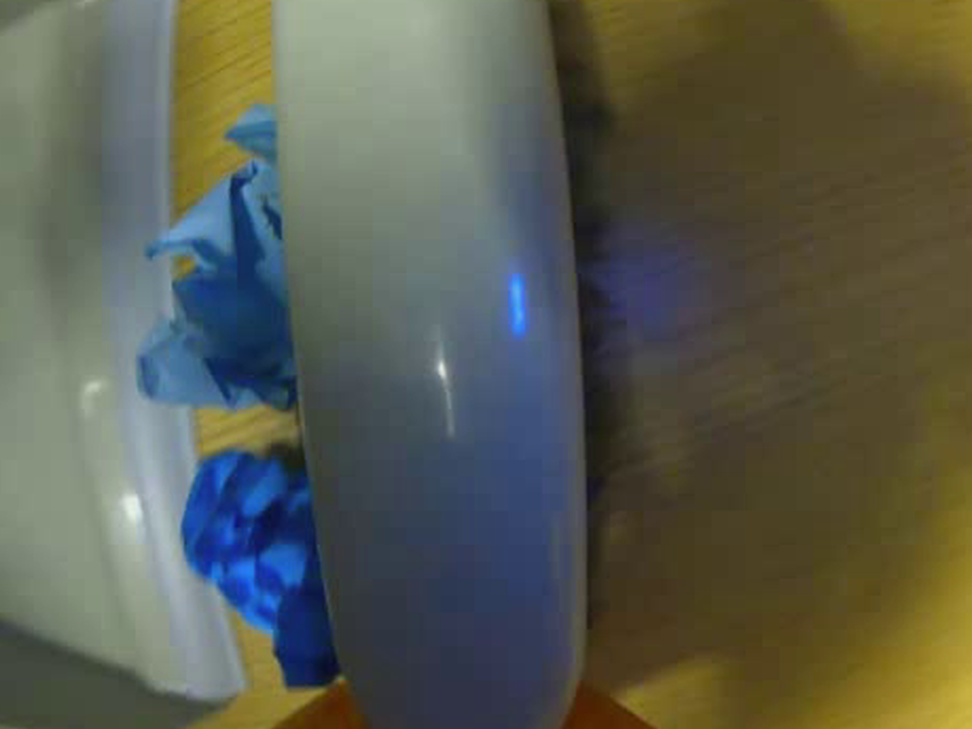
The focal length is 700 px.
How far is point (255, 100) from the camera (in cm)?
11.6
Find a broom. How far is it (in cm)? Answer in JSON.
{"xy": [433, 329], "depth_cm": 7.9}
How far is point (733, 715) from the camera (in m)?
0.132
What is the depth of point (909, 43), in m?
0.078
